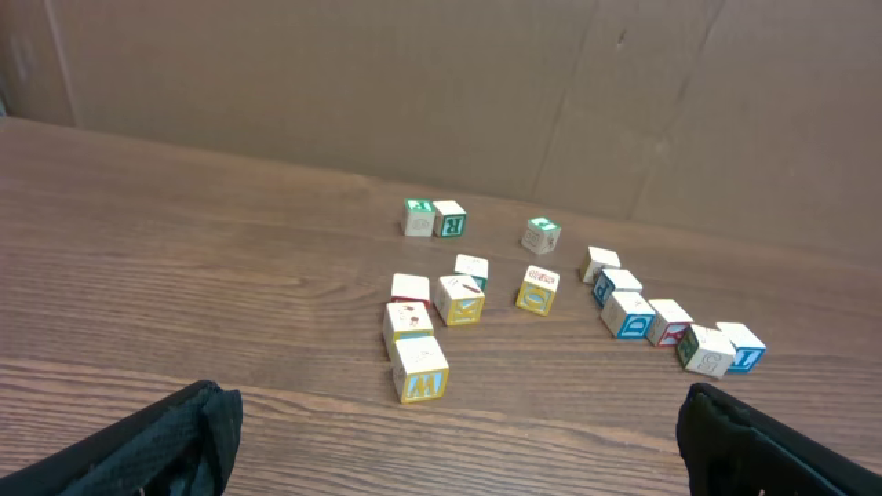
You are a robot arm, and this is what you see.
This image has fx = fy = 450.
**Question:** If the robot clears objects from right to left in the image, which does it pick first, the blue-lettered cube located at (749, 346) or the pale wooden cube located at (421, 369)?
**Answer:** the blue-lettered cube

**Question:** Tap the pale wooden cube located at (421, 369) on its right side, camera view. Does the pale wooden cube located at (421, 369) end up farther or closer, relative to the blue-lettered cube located at (749, 346)?
**Answer:** farther

